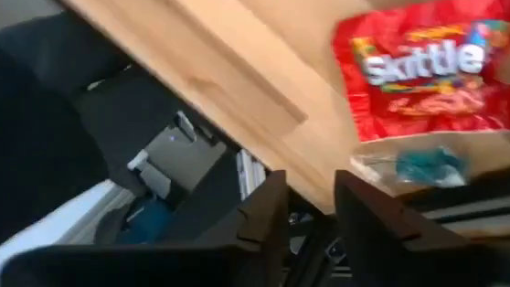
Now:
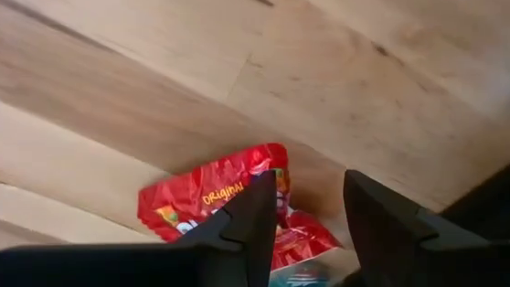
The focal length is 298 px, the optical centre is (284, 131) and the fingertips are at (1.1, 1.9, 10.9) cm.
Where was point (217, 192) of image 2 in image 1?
[428, 31]
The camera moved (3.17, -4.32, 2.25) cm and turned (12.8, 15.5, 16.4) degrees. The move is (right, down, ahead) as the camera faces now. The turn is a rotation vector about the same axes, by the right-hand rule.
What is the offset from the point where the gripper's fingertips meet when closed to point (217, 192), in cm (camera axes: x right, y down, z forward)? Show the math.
Same point in image 1: (428, 31)
Lens distortion: small
With the camera's turn undone = (428, 31) rotated by (-12.8, -15.5, -16.4) degrees = (314, 84)
Shift in y = 84 - 192 = -108 px
Pixels from centre = 84 - 131 = -47 px
Depth = (focal length × move down - pixels from centre × move ahead) / shift = (298 × (-4.32) - (-47) × 2.25) / (-108) = (-1287.36 - (-105.75)) / (-108) = -1181.61 / (-108) = 10.9 cm
Right of the camera = (x - centre x) × depth / focal length = (217 - 284) × 10.9 / 298 = -2.5 cm
Down from the camera = (y - centre y) × depth / focal length = (192 - 131) × 10.9 / 298 = 2.2 cm
From the fingertips = (right, down, depth) - fingertips = (-2.5, 2.2, 10.9) - (1.1, 1.9, 10.9) = (-3.6, 0.3, 0.0) cm
Would the fingertips close on that exact spot? maybe
